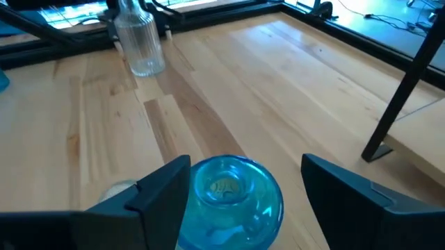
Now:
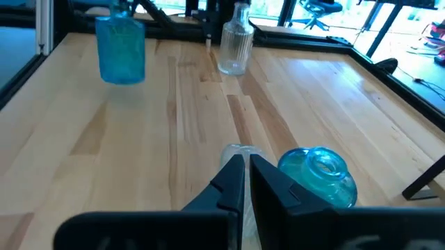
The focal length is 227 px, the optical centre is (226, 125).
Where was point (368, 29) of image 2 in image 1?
out of view
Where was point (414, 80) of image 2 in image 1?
[365, 17]
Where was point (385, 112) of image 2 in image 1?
[329, 63]
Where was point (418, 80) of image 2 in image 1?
[368, 16]
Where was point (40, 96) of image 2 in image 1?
out of view
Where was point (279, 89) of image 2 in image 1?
[207, 74]
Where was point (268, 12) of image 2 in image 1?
out of view
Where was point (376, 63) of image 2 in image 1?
[310, 11]
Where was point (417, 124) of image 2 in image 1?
[364, 66]
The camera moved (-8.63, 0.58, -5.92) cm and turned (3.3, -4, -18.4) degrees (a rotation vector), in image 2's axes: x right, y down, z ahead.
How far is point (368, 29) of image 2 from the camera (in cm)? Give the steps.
In image 1: out of view, so can't triangulate
Depth ≈ 366.1 cm
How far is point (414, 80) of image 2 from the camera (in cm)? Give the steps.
In image 1: (365, 17)
Lens distortion: small
Without the rotation = (365, 17) rotated by (-3.3, 4, 18.4) degrees = (411, 80)
Disparity in x = 411 - 414 = -3 px, too small to triangulate
Depth ≈ 277.0 cm
